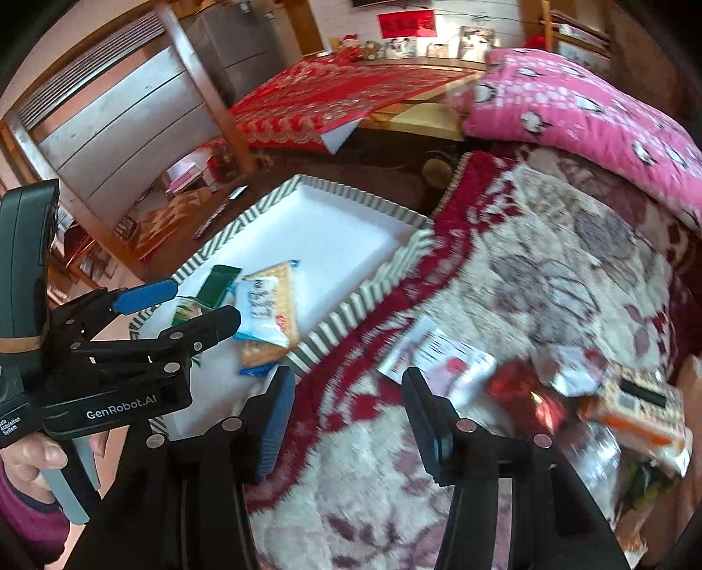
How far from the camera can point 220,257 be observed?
13.20 inches

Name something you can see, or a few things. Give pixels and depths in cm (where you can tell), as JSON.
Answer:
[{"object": "white leaflet-like pack", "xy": [438, 354], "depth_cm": 19.7}, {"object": "orange-and-cream box", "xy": [635, 403]}, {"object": "shiny red wrapper", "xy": [523, 390], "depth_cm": 15.2}, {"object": "crumpled silver-white bag", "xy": [566, 363], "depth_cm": 14.2}, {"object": "flowered blanket", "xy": [547, 272], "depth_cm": 22.8}]

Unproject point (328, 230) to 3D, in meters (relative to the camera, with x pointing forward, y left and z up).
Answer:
(0.314, 0.021, 0.085)

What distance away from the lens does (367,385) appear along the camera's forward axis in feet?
0.723

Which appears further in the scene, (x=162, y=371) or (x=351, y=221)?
(x=351, y=221)

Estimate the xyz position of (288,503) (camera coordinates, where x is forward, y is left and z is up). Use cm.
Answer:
(17.6, 4.9, -16.9)

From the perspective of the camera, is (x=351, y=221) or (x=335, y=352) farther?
(x=351, y=221)

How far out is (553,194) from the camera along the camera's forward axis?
0.268 m

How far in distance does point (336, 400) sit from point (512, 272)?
21.0 centimetres

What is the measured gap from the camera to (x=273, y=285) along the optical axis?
0.261 meters

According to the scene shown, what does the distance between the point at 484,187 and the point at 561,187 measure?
0.397ft

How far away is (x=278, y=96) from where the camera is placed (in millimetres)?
975

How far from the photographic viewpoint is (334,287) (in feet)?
0.865

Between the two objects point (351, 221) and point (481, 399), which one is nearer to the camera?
point (481, 399)

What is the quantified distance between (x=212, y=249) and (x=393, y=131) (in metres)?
0.445

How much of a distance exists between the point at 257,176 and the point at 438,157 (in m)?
0.380

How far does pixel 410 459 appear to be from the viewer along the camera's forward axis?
0.570 ft

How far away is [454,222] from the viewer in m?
0.303
